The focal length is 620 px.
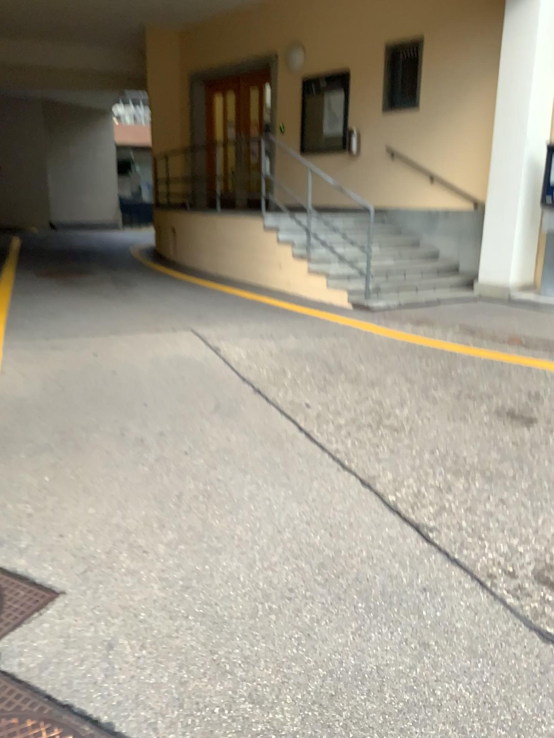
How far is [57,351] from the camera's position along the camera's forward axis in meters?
4.61

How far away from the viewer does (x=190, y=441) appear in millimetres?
3291

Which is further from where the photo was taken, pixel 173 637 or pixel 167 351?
pixel 167 351

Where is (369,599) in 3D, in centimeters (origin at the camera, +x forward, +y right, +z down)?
(212, 32, 82)

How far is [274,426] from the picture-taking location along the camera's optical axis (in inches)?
138

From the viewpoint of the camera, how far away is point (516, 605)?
2.10 metres

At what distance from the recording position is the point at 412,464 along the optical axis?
3.10 m

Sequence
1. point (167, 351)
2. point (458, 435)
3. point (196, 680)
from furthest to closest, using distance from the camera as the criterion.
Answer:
1. point (167, 351)
2. point (458, 435)
3. point (196, 680)

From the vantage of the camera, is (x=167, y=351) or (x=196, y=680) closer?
(x=196, y=680)

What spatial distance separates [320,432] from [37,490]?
1491mm

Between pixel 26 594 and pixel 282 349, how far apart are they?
3013 millimetres

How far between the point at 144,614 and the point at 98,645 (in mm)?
183

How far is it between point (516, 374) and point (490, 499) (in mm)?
2036

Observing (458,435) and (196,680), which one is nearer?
(196,680)

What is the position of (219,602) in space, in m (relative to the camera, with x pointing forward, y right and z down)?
(2.08, -0.19, 0.82)

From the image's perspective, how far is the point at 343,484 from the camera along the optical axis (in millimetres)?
2885

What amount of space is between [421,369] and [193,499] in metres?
2.43

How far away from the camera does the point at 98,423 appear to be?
3496mm

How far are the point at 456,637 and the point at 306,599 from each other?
496 mm

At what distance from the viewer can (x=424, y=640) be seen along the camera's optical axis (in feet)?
6.32

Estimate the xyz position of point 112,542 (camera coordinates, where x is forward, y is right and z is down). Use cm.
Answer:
(240, -64, 71)

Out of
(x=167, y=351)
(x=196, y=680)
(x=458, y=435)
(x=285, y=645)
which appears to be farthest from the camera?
(x=167, y=351)

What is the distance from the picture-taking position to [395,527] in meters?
2.55
